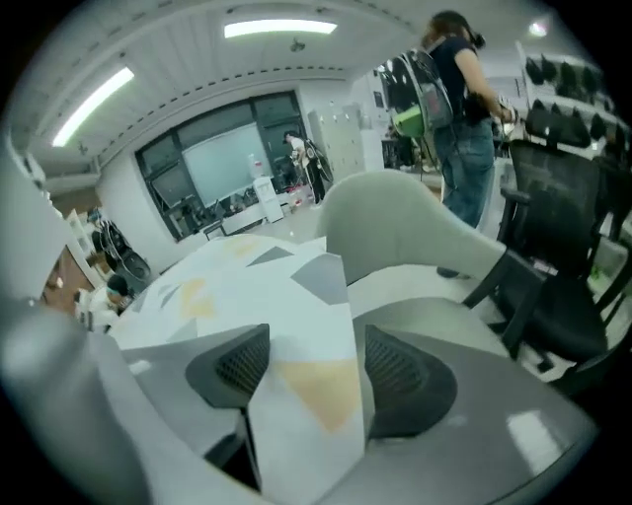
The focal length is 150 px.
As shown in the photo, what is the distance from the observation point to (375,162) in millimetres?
2921

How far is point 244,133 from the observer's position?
7.843ft

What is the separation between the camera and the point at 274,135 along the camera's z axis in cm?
262.6

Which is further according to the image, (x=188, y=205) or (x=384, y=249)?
(x=188, y=205)

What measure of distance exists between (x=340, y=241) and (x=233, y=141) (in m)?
3.47

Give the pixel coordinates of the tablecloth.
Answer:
[306, 395]

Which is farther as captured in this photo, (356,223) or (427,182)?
(427,182)

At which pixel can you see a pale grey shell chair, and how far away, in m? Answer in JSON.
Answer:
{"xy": [395, 213], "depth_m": 0.330}

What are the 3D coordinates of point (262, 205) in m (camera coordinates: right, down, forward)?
(-0.993, -0.878, 2.610)

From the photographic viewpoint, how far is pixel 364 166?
289.4 cm

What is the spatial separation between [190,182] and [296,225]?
2.41 m

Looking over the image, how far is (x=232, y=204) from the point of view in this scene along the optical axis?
9.537 feet

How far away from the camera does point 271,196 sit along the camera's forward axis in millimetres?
2572

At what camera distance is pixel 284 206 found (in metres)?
2.83

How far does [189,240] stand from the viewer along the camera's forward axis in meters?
2.55

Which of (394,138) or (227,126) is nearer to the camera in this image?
(227,126)

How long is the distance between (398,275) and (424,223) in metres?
0.62

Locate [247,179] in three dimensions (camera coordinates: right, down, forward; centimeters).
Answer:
(-145.1, -157.1, 281.7)

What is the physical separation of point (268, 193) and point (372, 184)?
2.58 metres
